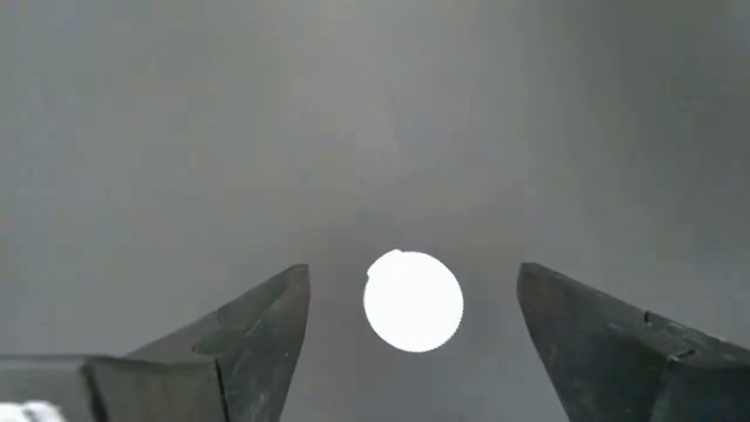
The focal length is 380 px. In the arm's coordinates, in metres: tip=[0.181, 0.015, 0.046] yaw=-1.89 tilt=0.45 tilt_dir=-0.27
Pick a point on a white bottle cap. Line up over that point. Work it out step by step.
White bottle cap: at (413, 300)
Spot straight below the gripper: (413, 277)
Gap right in the image ≈ 0.000 m
Gap up in the image ≈ -0.006 m
Image right, in the arm's axes = (cos(yaw), sin(yaw)) = (cos(-1.89), sin(-1.89)) = (-0.314, -0.949)
Image up, in the arm's axes = (-sin(yaw), cos(yaw)) = (0.949, -0.314)
Move = gap right * image right + gap up * image up = 0.000 * (-0.314, -0.949) + (-0.006) * (0.949, -0.314) = (-0.006, 0.002) m
Goal = tip + move = (0.181, 0.015) + (-0.006, 0.002) = (0.175, 0.017) m
Length of the move = sqrt((-0.006)^2 + 0.002^2) = 0.006 m
Already lined up (within 0.02 m)? 0.006 < 0.02, so yes
